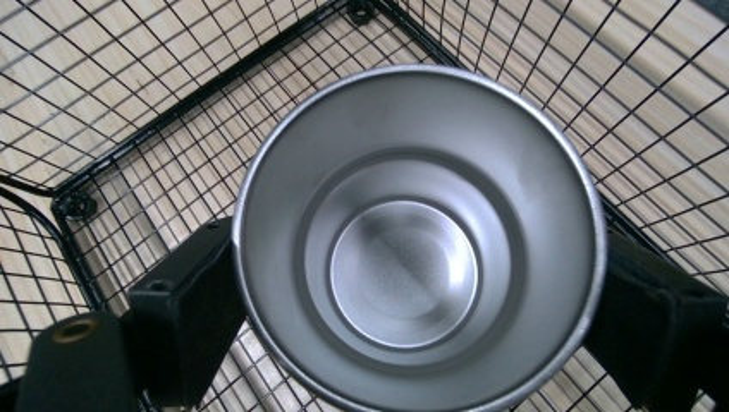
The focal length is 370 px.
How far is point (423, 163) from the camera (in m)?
0.10
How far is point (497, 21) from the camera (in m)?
0.20
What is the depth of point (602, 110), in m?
0.18
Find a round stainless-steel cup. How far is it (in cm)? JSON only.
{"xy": [413, 236], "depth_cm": 10.5}
